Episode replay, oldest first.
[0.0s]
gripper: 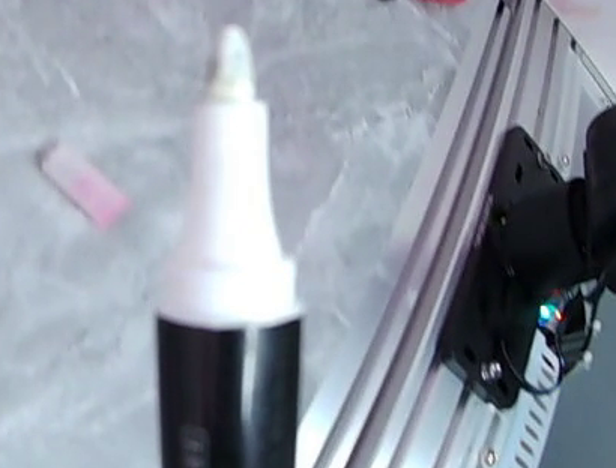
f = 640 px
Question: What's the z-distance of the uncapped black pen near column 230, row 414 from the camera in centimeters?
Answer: 5.5 centimeters

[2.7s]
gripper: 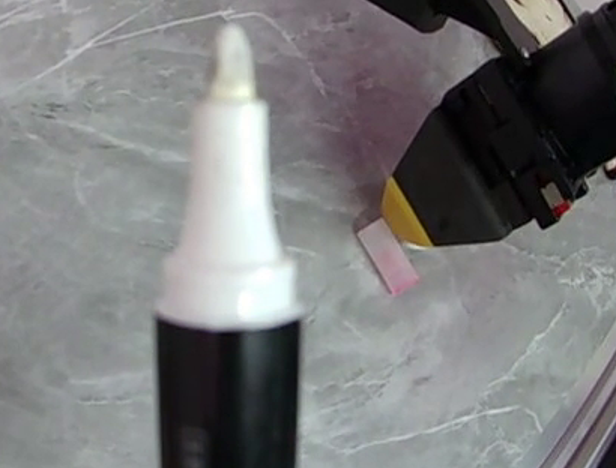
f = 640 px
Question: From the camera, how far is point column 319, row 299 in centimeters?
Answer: 28.9 centimeters

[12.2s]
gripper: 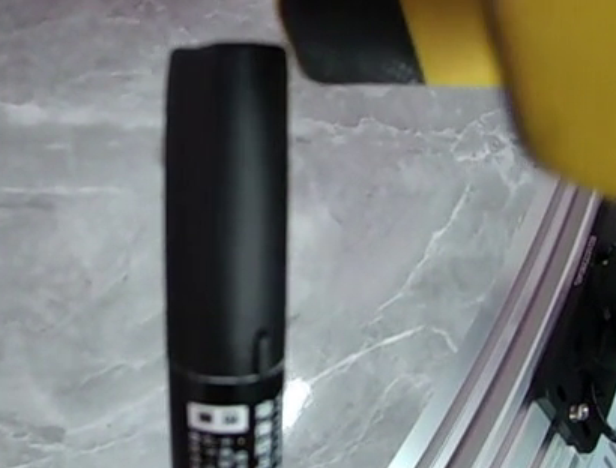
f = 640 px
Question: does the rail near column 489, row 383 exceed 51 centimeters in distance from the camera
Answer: nope

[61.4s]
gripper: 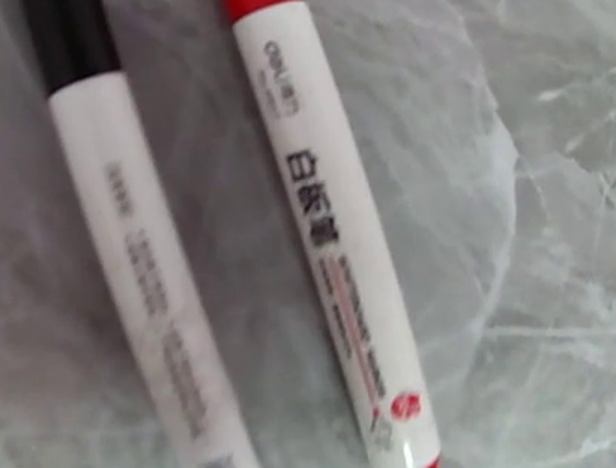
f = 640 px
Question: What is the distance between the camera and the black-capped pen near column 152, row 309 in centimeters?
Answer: 10.6 centimeters

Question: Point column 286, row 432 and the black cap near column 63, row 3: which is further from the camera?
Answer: point column 286, row 432

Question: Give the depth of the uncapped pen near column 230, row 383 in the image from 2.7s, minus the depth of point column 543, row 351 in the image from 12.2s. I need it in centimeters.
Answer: -27.2 centimeters

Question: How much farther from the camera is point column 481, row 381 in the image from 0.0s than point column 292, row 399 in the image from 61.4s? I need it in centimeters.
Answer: 20.3 centimeters

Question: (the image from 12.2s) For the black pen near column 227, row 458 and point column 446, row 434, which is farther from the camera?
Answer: point column 446, row 434

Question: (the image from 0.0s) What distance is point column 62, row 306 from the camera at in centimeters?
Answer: 22.6 centimeters

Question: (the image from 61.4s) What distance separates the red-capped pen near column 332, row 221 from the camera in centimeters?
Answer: 11.9 centimeters

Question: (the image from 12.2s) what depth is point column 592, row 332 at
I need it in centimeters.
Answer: 33.8 centimeters

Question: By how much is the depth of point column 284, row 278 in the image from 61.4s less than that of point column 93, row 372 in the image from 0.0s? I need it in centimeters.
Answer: 9.4 centimeters

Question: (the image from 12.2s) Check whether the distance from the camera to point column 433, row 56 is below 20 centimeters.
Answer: yep

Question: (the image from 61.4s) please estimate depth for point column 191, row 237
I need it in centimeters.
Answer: 12.4 centimeters

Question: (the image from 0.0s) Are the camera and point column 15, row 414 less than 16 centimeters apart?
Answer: nope

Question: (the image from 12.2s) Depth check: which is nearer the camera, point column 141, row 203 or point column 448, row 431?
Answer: point column 141, row 203

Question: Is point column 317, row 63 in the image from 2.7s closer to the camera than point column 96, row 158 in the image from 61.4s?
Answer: nope

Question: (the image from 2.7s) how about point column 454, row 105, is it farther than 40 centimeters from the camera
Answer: nope

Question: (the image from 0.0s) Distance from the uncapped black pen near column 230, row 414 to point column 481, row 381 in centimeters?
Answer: 30.8 centimeters

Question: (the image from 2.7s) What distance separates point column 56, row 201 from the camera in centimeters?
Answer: 24.4 centimeters

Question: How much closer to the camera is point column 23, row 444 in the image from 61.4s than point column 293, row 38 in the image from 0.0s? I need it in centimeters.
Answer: 22.6 centimeters

